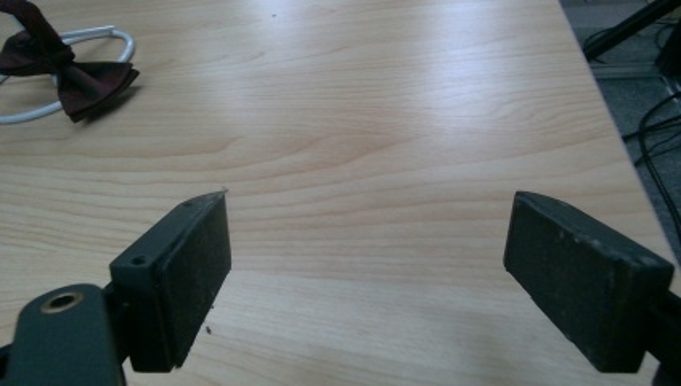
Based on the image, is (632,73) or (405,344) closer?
(405,344)

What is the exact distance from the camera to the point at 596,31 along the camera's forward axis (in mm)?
1189

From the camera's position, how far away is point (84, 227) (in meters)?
0.19

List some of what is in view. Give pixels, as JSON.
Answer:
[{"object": "bow tie", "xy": [68, 76]}]

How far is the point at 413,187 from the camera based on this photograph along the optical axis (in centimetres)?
16.6

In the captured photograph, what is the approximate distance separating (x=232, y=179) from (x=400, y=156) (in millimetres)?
91

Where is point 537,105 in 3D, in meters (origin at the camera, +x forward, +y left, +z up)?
(0.185, -0.105, 0.046)

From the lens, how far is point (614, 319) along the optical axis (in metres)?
0.06

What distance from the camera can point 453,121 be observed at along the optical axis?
0.19 metres

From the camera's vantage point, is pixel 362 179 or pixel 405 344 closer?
pixel 405 344

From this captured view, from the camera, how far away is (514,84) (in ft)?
0.65

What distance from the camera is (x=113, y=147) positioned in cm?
22.7

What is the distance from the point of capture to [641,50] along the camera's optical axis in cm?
112.1

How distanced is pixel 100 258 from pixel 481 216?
181 mm

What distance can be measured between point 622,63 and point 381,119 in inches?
51.78

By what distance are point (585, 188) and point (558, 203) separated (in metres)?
0.08

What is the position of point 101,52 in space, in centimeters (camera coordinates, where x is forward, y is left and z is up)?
(32.6, 22.4, 13.2)

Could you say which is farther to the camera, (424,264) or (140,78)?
(140,78)
